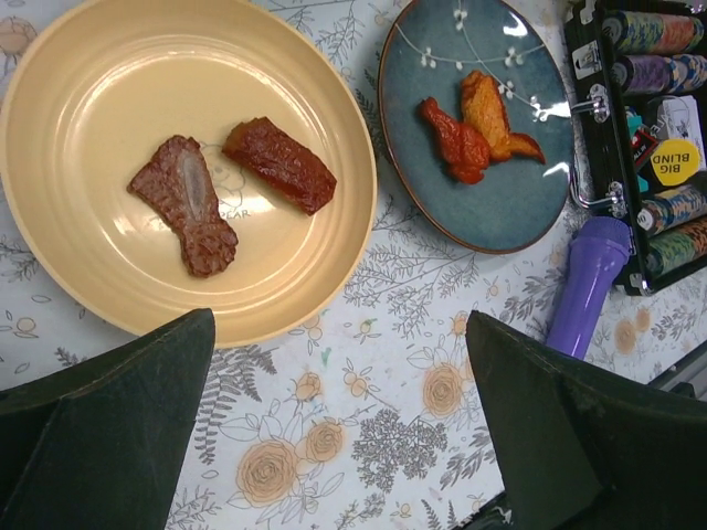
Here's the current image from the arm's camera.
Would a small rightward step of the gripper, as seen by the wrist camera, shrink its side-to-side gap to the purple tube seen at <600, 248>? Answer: yes
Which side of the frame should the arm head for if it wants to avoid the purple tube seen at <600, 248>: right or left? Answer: left
